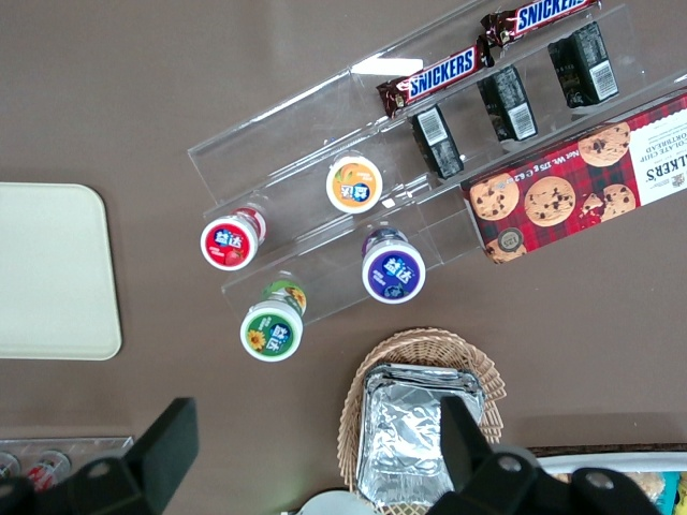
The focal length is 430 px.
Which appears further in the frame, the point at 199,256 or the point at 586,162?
the point at 199,256

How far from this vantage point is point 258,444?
0.658 m

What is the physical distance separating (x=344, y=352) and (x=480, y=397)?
0.639ft

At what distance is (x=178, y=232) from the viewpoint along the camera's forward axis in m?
0.577

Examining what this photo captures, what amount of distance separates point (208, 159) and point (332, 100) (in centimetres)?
17.5

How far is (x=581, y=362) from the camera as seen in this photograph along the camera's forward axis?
627 mm

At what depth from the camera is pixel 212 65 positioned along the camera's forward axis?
52.6 centimetres

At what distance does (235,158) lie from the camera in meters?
0.548

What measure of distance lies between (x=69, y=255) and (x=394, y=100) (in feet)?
1.580

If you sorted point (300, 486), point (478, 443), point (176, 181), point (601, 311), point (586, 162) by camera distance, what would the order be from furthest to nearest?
1. point (300, 486)
2. point (601, 311)
3. point (176, 181)
4. point (586, 162)
5. point (478, 443)

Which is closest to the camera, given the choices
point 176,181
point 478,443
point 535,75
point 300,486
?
point 478,443

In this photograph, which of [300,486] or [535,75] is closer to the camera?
[535,75]

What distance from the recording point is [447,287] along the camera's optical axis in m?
0.596

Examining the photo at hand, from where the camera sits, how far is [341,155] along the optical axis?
534 mm

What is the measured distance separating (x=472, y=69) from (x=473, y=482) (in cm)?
42.0

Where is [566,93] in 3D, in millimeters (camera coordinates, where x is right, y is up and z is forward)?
(229, 170, 455)

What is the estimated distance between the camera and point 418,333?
23.35 inches

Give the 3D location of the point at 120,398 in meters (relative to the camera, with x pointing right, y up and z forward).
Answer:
(-0.344, -0.217, 0.643)

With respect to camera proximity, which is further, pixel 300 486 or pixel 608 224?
pixel 300 486

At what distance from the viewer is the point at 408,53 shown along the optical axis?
1.697ft

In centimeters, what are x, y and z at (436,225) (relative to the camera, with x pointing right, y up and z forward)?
(10.5, 3.5, 52.0)

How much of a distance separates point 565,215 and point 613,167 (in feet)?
0.194

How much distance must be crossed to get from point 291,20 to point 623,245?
51.9 centimetres
